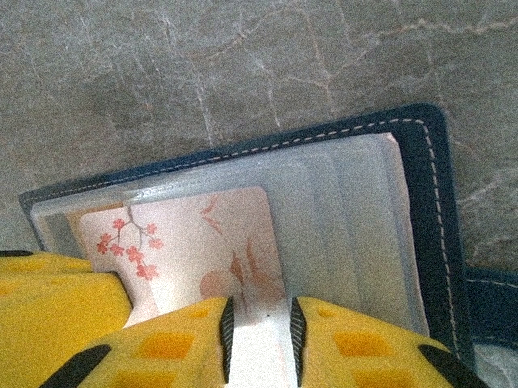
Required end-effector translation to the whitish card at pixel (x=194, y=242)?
Go 1.9 cm to the left, 2.1 cm up and 0.5 cm forward.
